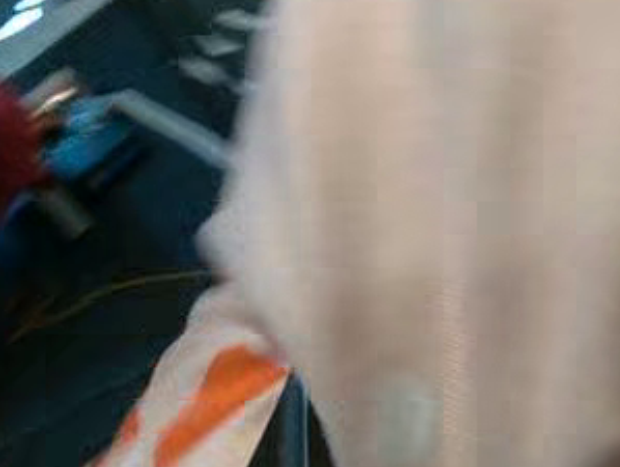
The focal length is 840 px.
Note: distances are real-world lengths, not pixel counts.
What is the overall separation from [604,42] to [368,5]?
2.2 cm

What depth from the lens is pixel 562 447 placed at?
0.06 m

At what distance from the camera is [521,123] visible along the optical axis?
0.230 feet

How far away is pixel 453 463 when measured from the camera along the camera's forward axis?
0.06m

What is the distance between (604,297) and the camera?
0.06 metres

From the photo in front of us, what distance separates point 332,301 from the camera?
0.07 meters

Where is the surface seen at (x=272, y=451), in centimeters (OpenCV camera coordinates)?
(-0.3, 1.9, 7.3)

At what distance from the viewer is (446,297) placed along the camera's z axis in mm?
68

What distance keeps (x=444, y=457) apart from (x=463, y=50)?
1.39 inches

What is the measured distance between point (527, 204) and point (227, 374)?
0.259ft

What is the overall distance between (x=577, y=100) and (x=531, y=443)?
27 millimetres

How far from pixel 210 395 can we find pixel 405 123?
7.3 centimetres

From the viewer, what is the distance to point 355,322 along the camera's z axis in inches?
2.77

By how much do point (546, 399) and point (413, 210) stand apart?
19mm

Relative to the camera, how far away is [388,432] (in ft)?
0.22

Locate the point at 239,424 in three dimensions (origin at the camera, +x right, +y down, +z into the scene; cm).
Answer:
(-1.0, 2.7, 11.8)

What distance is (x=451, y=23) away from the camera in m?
0.08

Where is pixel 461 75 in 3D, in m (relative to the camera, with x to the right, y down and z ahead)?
(0.013, -0.014, 0.074)
